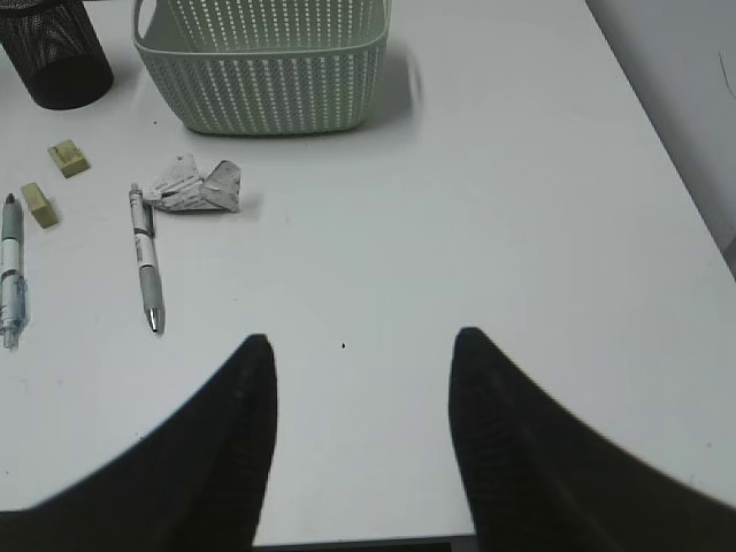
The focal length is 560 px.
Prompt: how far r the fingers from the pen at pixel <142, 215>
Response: 14.7 inches.

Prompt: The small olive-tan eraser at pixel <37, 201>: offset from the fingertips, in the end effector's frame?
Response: Left 9.6 inches; down 2.7 inches; forward 12.5 inches.

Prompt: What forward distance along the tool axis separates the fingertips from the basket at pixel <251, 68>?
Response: 14.1 inches.

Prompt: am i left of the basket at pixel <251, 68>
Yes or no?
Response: No.

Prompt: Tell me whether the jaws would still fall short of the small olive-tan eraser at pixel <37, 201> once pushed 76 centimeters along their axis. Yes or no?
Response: No.

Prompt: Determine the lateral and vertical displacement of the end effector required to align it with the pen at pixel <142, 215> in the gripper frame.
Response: Left 6.7 inches; down 3.3 inches.

